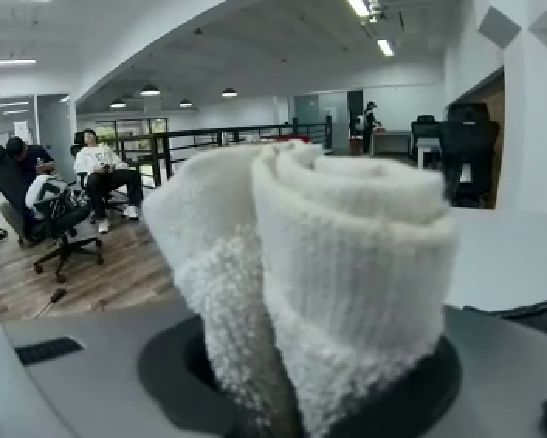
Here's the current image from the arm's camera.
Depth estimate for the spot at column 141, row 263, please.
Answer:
roughly 1.89 m
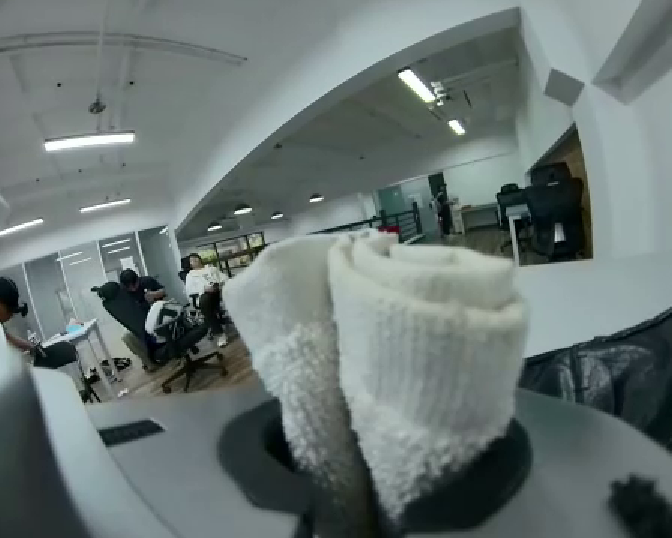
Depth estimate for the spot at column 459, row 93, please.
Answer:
roughly 2.67 m
